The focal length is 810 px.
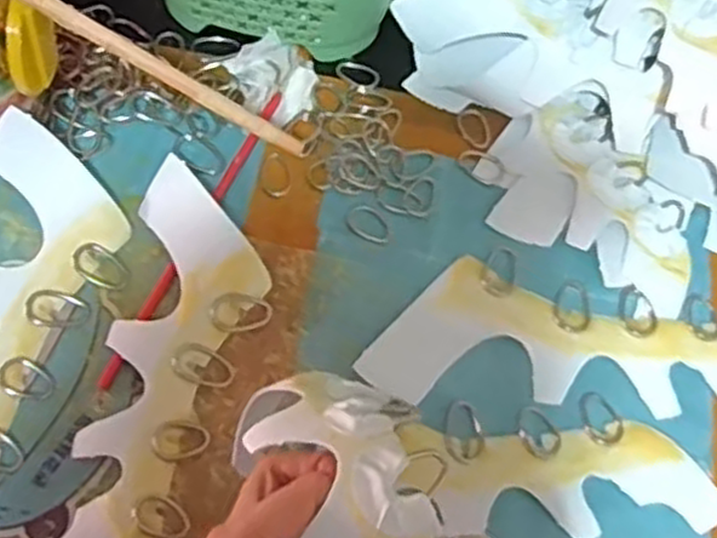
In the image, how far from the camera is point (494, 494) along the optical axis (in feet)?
1.396

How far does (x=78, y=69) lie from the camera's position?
1.617 ft

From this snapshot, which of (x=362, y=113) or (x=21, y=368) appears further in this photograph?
(x=362, y=113)

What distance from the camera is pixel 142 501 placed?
401mm

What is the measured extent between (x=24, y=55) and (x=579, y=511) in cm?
37.3

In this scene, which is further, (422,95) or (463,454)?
(422,95)

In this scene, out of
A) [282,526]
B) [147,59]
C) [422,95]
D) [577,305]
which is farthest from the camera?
[422,95]

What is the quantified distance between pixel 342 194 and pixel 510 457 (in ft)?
0.584

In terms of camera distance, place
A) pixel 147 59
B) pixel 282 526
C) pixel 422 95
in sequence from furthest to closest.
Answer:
pixel 422 95, pixel 147 59, pixel 282 526

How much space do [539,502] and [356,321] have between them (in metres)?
0.133

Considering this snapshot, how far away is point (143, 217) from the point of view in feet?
1.533

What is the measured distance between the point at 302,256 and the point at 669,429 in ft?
0.722

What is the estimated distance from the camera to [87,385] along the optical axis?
429 mm

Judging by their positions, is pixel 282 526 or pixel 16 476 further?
pixel 16 476

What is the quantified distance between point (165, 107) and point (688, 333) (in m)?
0.336

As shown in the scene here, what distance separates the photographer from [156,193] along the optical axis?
1.549 feet

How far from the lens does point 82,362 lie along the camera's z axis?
434 millimetres

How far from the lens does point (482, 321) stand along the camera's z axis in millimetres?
461

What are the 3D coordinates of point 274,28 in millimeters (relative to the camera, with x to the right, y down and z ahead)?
(-54, -152, 503)

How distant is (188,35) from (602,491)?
373 mm

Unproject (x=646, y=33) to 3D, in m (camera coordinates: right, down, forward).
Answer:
(0.162, -0.135, 0.472)

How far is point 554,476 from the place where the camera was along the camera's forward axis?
17.01 inches

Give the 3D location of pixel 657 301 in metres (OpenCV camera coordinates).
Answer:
(0.169, 0.018, 0.480)
